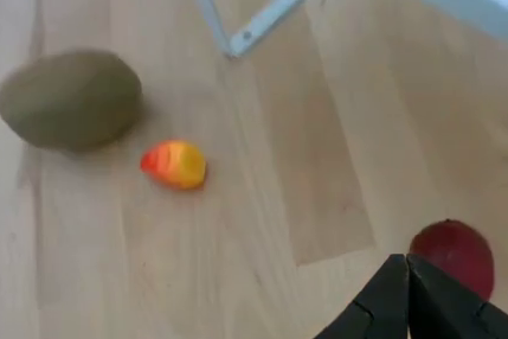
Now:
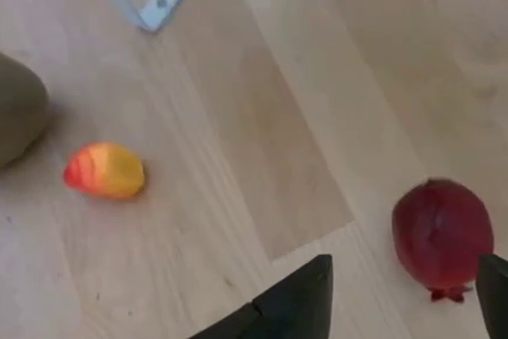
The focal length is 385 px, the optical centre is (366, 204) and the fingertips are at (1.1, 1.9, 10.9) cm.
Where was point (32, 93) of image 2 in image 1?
[134, 90]
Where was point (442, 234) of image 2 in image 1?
[451, 269]
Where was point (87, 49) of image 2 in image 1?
[181, 63]
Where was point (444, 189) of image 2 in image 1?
[459, 229]
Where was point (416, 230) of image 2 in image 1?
[430, 260]
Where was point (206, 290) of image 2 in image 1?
[237, 282]
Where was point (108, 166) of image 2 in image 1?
[180, 159]
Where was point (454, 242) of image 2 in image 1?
[460, 276]
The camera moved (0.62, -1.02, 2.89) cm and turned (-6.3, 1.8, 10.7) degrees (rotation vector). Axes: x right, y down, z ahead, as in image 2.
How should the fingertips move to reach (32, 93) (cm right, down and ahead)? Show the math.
Same point in image 1: (134, 90)
Lens distortion: small
Without the rotation = (134, 90) rotated by (6.3, -1.8, -10.7) degrees = (87, 89)
Parallax in x = 87 - 32 = 55 px
Pixels from centre = 87 - 366 = -279 px
Depth = (focal length × move right - pixels from centre × move ahead) / parallax = (385 × 0.62 - (-279) × 2.89) / 55 = (238.7 - (-806.31)) / 55 = 1045.01 / 55 = 19.0 cm
Right of the camera ≈ -16.7 cm
Down from the camera ≈ -5.5 cm
From the fingertips = (right, down, depth) - fingertips = (-16.7, -5.5, 19.0) - (1.1, 1.9, 10.9) = (-17.8, -7.4, 8.1) cm
Would closing now pinch that exact spot? no
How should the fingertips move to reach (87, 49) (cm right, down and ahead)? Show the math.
Same point in image 1: (181, 63)
Lens distortion: small
Without the rotation = (181, 63) rotated by (6.3, -1.8, -10.7) degrees = (129, 51)
Parallax in x = 129 - 87 = 42 px
Pixels from centre = 129 - 366 = -237 px
Depth = (focal length × move right - pixels from centre × move ahead) / parallax = (385 × 0.62 - (-237) × 2.89) / 42 = (238.7 - (-684.93)) / 42 = 923.63 / 42 = 22.0 cm
Right of the camera ≈ -16.2 cm
Down from the camera ≈ -9.0 cm
From the fingertips = (right, down, depth) - fingertips = (-16.2, -9.0, 22.0) - (1.1, 1.9, 10.9) = (-17.3, -10.9, 11.1) cm
Would closing now pinch that exact spot? no
